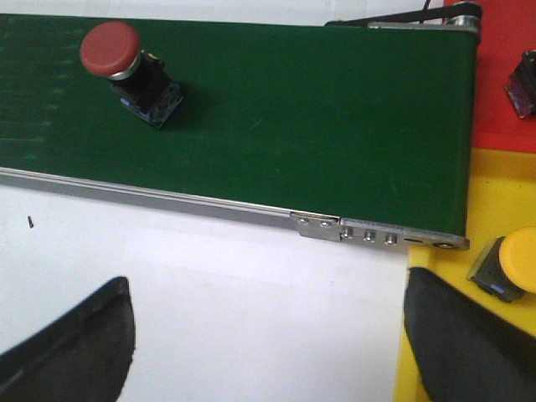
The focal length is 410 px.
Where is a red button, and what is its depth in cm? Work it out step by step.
Pixel: (110, 46)
Opposite edges: (80, 58), (139, 38)
Span in the image = sqrt((139 - 80)**2 + (58 - 38)**2) = 62 px
Real span ~ 3.8 cm
Distance from the camera = focal length * real span / span in the image = 410 * 3.8 / 62 = 25.1 cm
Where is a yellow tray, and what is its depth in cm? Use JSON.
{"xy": [501, 207], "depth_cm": 32.1}
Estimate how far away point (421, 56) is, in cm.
29.5
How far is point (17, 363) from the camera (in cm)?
7.3
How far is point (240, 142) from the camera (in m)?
0.30
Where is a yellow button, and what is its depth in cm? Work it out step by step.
Pixel: (517, 247)
Opposite edges: (517, 229), (517, 286)
Span in the image = 286 - 229 = 57 px
Real span ~ 3.2 cm
Distance from the camera = focal length * real span / span in the image = 410 * 3.2 / 57 = 23.0 cm
